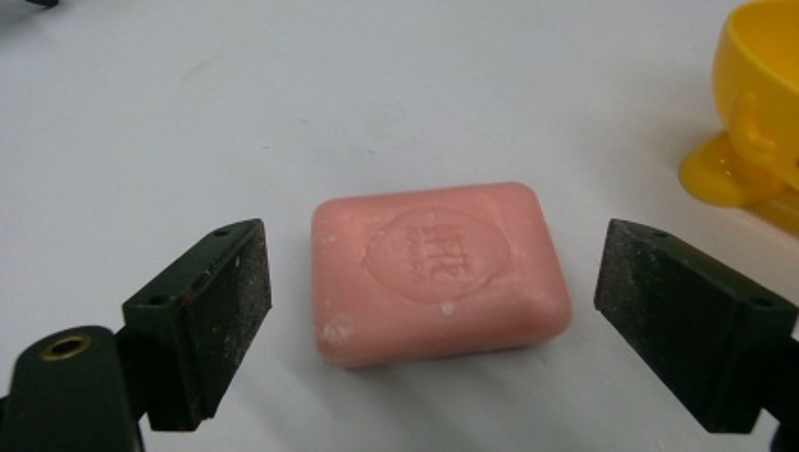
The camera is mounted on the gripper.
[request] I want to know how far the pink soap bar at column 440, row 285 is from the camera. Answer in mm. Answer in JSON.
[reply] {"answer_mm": 119}
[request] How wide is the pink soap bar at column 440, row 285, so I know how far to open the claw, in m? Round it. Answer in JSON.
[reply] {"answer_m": 0.05}
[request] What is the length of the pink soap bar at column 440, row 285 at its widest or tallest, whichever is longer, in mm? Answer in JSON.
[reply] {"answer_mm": 73}
